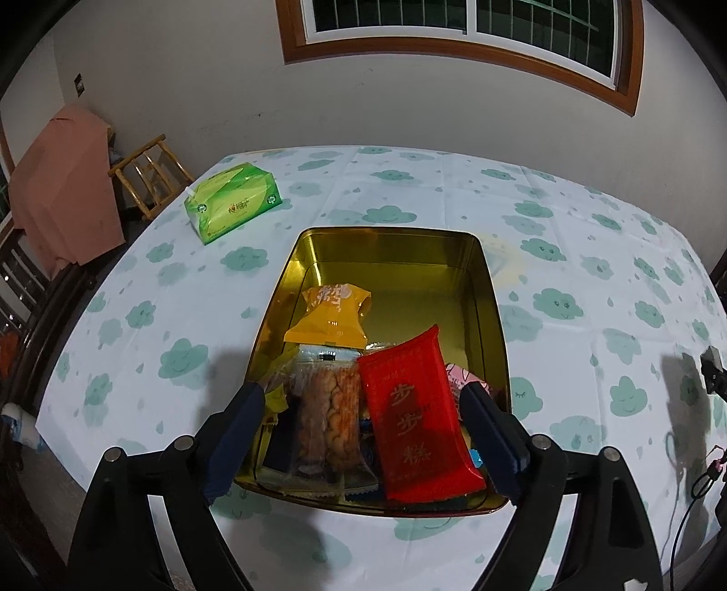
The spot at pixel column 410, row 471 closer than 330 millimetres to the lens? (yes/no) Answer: yes
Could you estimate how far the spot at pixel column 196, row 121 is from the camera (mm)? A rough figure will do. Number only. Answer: 1064
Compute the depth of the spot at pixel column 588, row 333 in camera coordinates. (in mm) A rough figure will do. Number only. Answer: 227
